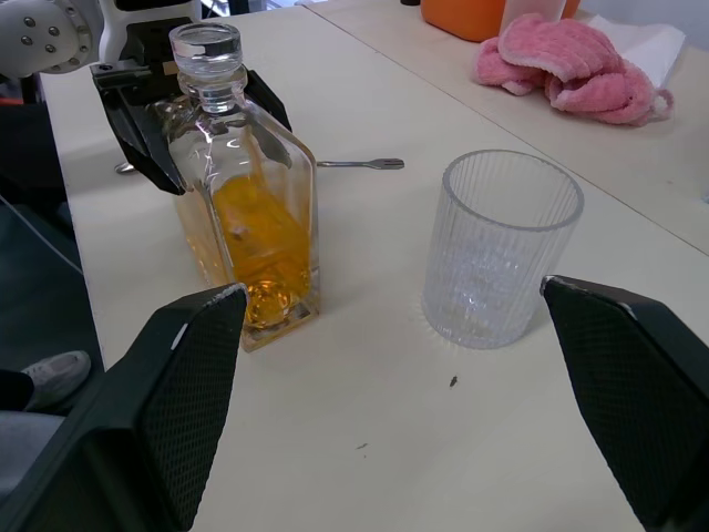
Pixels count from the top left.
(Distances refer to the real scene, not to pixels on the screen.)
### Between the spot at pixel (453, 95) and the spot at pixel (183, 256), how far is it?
approx. 35cm

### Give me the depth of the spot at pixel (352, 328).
approx. 27cm

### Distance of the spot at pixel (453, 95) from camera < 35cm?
no

